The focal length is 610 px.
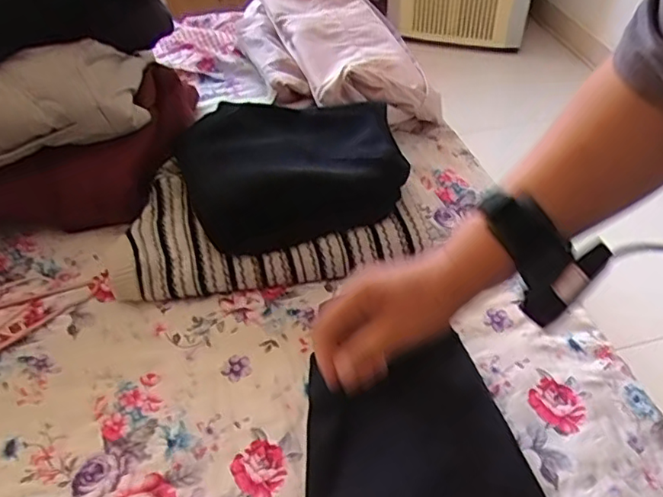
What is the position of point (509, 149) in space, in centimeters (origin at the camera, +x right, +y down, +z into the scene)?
(63.9, -35.5, 219.0)

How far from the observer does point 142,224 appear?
2.328 ft

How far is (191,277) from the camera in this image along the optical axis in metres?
0.683

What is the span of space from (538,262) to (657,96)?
0.131 metres

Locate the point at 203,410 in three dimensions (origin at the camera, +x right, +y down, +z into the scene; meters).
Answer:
(-0.125, 0.158, 0.595)

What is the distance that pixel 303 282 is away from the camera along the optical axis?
0.710 meters

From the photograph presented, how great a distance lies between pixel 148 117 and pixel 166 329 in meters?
0.276

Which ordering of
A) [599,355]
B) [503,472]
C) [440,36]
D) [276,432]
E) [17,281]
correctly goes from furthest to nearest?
[440,36] → [17,281] → [599,355] → [276,432] → [503,472]

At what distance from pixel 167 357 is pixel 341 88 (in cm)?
44.0

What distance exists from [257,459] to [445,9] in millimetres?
2004

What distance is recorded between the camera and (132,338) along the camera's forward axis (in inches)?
26.24

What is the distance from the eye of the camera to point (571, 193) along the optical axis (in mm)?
422

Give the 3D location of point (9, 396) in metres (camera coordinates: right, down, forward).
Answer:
(-0.319, 0.147, 0.605)

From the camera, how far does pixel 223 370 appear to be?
627 millimetres

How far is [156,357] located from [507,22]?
1.911 m

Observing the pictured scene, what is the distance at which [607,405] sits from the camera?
589mm

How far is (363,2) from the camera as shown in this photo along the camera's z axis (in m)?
1.070

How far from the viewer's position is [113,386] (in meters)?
0.619

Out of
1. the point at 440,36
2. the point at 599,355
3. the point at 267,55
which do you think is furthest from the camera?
the point at 440,36

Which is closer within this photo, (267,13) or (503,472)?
(503,472)

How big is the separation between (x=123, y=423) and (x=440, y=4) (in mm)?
2012

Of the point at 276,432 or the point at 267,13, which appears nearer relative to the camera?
the point at 276,432

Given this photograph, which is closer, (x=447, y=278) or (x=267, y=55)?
(x=447, y=278)
